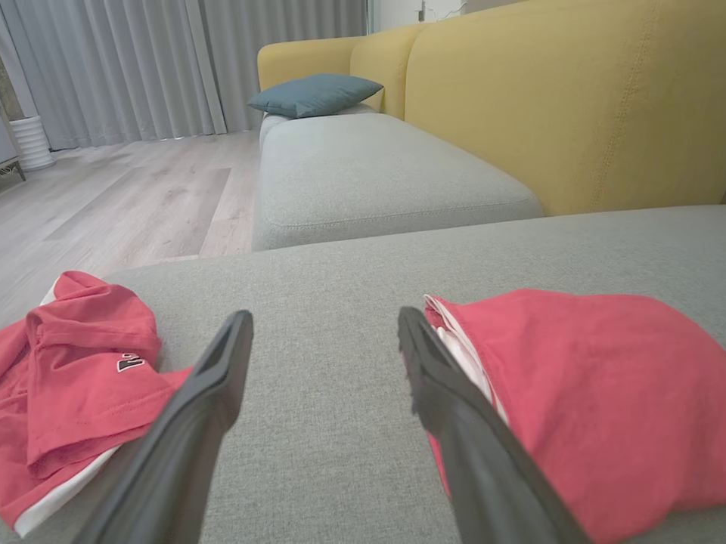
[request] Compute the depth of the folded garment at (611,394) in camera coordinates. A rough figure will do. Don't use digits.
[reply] Twenty-three centimetres.
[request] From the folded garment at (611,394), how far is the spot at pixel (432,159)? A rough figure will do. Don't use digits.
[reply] Seventy-three centimetres.
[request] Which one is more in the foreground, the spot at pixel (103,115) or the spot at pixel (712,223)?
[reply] The spot at pixel (712,223).
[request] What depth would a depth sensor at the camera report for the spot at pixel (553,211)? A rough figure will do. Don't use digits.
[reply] Seventy-nine centimetres.
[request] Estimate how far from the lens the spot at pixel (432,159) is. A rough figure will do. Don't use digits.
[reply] Eighty-eight centimetres.
